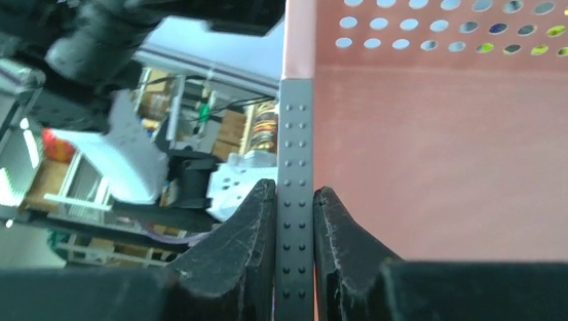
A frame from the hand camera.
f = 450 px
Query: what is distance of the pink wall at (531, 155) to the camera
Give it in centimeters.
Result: approximately 22.6 cm
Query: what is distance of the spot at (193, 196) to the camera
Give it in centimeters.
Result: approximately 55.7 cm
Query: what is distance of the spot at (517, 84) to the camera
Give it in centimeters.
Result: approximately 23.2 cm
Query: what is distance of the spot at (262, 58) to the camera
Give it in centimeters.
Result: approximately 81.4 cm
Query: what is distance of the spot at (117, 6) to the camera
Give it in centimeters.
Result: approximately 26.7 cm
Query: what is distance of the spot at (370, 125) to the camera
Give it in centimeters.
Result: approximately 22.7 cm
